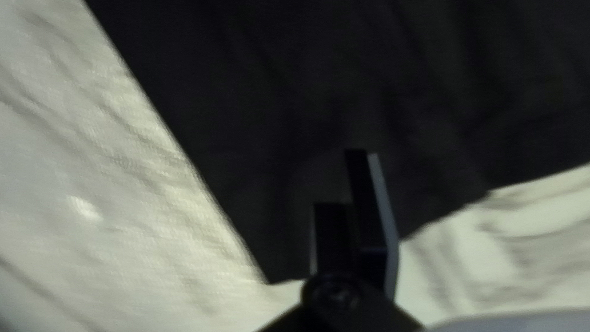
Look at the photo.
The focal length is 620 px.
Along the viewing direction, how far away is point x=207, y=150? Answer in a sentence.

The distance from the camera to point x=207, y=150 is 28.0 centimeters.

Give me the depth of point x=545, y=186. Answer in a sentence.

The distance between the lens and point x=545, y=186 is 28.4 centimeters.

How far away does point x=568, y=84 sit from the point where this was shot? Answer in a sentence.

The depth at point x=568, y=84 is 24.7 centimeters.

Need depth of point x=321, y=295 from the camera. Answer in a sentence.

The depth at point x=321, y=295 is 10.2 centimeters.

How far do you reckon point x=347, y=108 is from point x=207, y=150? Answer in a sentence.

Going straight from point x=347, y=108 to point x=207, y=150 covers 6.6 centimeters.

